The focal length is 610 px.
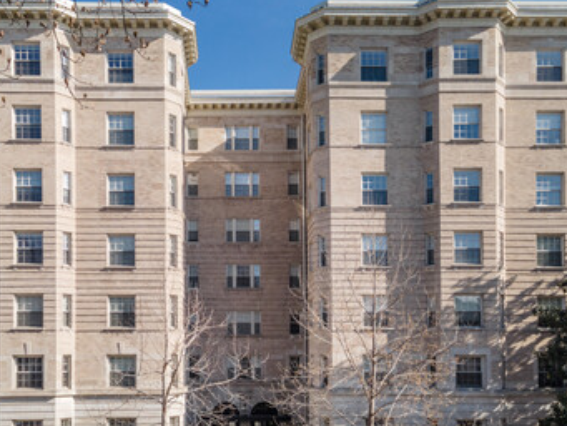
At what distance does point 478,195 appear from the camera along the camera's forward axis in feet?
93.4

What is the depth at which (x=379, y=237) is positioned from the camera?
28.7 metres

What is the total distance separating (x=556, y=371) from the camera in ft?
87.9

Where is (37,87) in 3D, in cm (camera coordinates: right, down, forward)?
(-1114, -566, 2754)

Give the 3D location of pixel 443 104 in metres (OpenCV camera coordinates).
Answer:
(7.22, -4.92, 28.74)

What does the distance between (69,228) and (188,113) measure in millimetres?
11633

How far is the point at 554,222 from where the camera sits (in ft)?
96.0

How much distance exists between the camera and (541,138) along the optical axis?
2986cm

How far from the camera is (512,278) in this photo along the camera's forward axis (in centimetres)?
2857

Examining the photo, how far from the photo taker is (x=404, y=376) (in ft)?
70.9

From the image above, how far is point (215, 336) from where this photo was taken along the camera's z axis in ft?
111

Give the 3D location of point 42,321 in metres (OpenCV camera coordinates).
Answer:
(-10.65, 4.81, 26.36)

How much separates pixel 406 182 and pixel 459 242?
3.63 m

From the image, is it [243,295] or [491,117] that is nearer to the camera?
[491,117]

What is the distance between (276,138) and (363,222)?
33.0ft

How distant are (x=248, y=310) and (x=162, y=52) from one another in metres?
14.8

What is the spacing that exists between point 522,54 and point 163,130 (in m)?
17.2

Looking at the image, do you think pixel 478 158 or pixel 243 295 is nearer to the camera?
pixel 478 158

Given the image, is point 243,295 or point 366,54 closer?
point 366,54

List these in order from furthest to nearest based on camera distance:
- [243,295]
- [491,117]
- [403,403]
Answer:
[243,295] → [491,117] → [403,403]

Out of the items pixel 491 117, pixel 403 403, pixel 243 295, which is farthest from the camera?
pixel 243 295

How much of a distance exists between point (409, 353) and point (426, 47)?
1413 cm

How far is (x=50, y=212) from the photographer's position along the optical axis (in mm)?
27012
